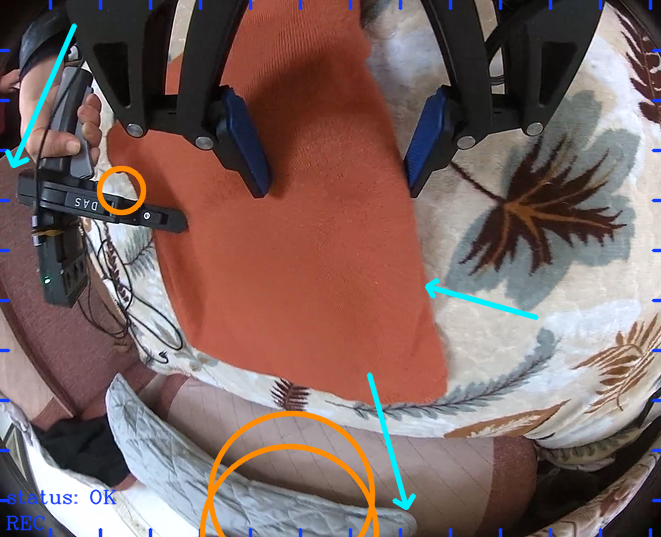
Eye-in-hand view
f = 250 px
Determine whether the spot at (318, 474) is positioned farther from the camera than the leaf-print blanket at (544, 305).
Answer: yes
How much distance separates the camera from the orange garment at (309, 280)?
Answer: 6.0 inches
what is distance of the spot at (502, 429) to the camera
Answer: 8.7 inches
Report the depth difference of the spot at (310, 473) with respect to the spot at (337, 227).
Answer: 6.0 inches
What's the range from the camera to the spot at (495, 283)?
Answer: 5.7 inches
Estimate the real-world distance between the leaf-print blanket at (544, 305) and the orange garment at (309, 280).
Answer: 6.6 inches
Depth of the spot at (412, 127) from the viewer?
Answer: 4.7 inches
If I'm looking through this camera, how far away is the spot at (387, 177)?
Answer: 4.5 inches
